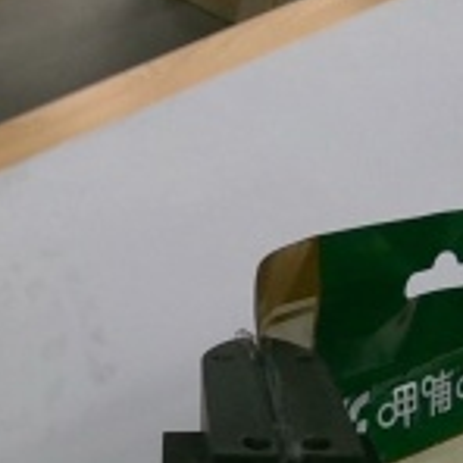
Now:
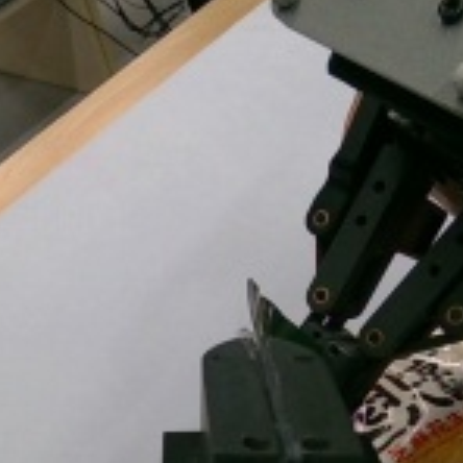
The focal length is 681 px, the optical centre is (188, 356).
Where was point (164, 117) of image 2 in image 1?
[416, 20]
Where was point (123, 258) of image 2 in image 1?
[363, 138]
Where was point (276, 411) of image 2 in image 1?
on the gripper
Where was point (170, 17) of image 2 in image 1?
out of view
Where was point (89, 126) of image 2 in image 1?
[322, 17]
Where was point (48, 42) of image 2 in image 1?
out of view
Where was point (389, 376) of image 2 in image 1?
out of view
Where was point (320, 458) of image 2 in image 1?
on the gripper
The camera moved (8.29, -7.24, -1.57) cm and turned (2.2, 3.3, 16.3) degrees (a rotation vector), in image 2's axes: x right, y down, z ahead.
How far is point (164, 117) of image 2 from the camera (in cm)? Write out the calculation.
In image 1: (416, 20)
Lens distortion: small
Without the rotation = (416, 20) rotated by (-2.2, -3.3, -16.3) degrees = (274, 13)
Parallax in x = 274 - 164 = 110 px
Pixels from centre = 274 - 188 = 86 px
Depth = (focal length * move right - pixels from centre * move ahead) / parallax = (681 * 8.29 - 86 * (-1.57)) / 110 = (5645.49 - (-135.02)) / 110 = 5780.51 / 110 = 52.6 cm
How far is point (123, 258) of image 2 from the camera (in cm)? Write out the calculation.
In image 1: (363, 138)
Lens distortion: small
Without the rotation = (363, 138) rotated by (-2.2, -3.3, -16.3) degrees = (258, 134)
Parallax in x = 258 - 123 = 135 px
Pixels from centre = 258 - 188 = 70 px
Depth = (focal length * move right - pixels from centre * move ahead) / parallax = (681 * 8.29 - 70 * (-1.57)) / 135 = (5645.49 - (-109.9)) / 135 = 5755.39 / 135 = 42.6 cm
